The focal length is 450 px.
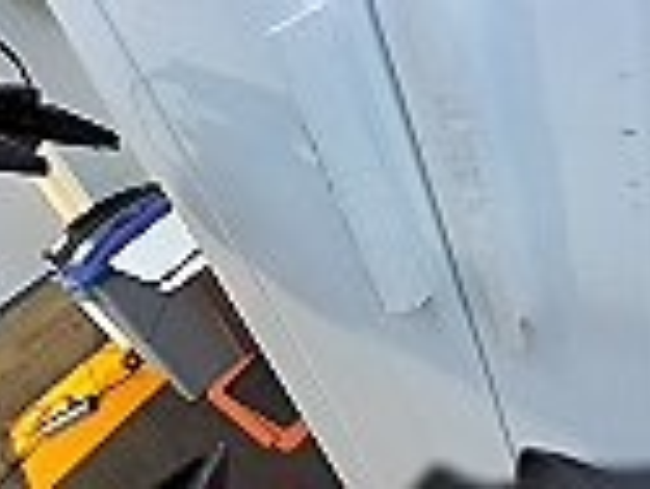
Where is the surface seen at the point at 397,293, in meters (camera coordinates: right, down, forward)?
(0.049, 0.034, 0.315)

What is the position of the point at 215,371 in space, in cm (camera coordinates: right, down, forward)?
(-39.3, 45.8, 160.6)

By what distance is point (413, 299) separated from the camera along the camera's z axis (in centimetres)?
32.0

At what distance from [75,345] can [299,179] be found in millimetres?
2327

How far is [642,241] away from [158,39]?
1.175 ft

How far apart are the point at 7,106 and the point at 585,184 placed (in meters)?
0.402

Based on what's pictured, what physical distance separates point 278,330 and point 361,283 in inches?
9.62

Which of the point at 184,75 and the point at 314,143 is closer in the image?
the point at 314,143

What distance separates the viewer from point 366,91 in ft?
0.841

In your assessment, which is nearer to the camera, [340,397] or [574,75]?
[574,75]

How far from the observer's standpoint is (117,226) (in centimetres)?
145.9

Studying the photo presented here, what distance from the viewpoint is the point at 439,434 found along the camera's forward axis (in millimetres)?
459

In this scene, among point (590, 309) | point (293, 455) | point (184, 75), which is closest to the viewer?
point (590, 309)

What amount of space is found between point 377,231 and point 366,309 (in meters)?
0.124

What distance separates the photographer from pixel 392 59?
0.237m

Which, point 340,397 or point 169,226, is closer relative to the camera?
point 340,397

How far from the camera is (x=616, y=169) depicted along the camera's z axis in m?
0.200

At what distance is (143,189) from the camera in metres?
1.704

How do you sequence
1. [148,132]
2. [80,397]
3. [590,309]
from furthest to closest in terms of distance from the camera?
[80,397] → [148,132] → [590,309]

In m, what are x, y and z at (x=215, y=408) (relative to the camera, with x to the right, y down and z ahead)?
(-0.376, 0.563, 1.534)

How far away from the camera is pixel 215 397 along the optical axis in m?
1.553

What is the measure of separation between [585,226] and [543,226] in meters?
0.020

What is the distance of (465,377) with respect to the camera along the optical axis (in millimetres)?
368
